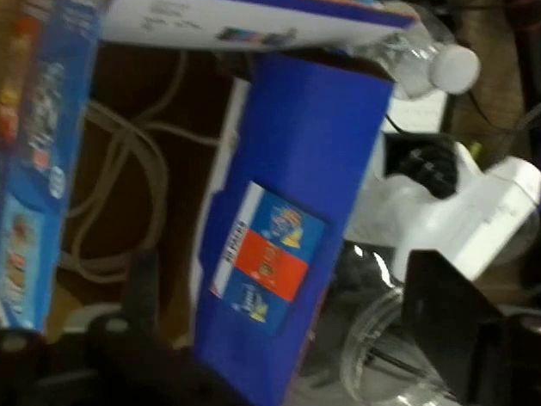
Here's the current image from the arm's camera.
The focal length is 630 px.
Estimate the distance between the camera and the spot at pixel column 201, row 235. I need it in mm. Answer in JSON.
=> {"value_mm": 401}
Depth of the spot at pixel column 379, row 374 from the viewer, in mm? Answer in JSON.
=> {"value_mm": 661}
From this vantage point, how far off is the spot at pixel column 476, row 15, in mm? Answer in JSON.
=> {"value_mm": 646}
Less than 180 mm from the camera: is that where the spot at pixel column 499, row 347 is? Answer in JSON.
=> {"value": true}
